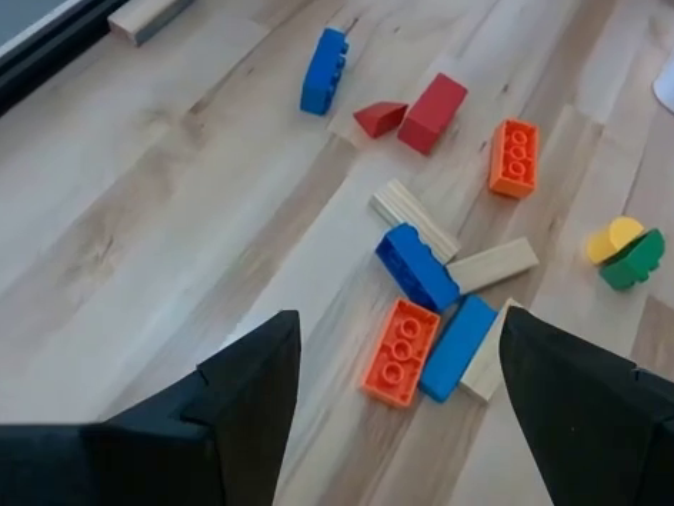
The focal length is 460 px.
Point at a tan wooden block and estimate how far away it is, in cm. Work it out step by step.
Pixel: (397, 206)
Edge pixels: (380, 189), (451, 260)
Size in the image = sqrt((451 - 380)**2 + (260 - 189)**2) = 100 px
Physical size ~ 7.6 cm
Depth = focal length * physical size / size in the image = 460 * 7.6 / 100 = 35.0 cm
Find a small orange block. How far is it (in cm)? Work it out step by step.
Pixel: (413, 322)
Edge pixels: (384, 400), (419, 307)
Size in the image = sqrt((419 - 384)**2 + (400 - 307)**2) = 99 px
Physical size ~ 6.8 cm
Depth = focal length * physical size / size in the image = 460 * 6.8 / 99 = 31.6 cm
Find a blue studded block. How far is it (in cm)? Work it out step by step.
Pixel: (419, 272)
Edge pixels: (389, 232), (444, 306)
Size in the image = sqrt((444 - 389)**2 + (306 - 232)**2) = 92 px
Physical size ~ 6.4 cm
Depth = focal length * physical size / size in the image = 460 * 6.4 / 92 = 32.0 cm
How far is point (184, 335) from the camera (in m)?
0.301
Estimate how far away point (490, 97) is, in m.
0.437
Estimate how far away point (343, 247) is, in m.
0.348
